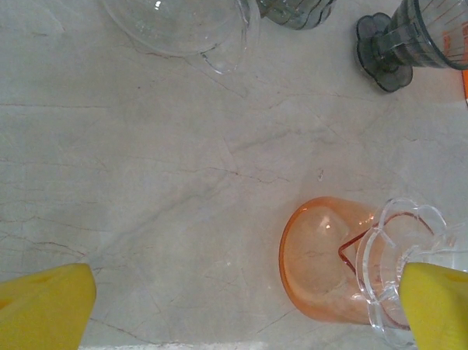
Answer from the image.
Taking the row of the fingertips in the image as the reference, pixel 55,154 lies above it.
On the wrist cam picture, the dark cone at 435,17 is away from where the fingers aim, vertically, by 7 centimeters up.
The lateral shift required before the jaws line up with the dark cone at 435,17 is 21 centimeters to the right.
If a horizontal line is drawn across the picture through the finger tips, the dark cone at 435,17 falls above it.
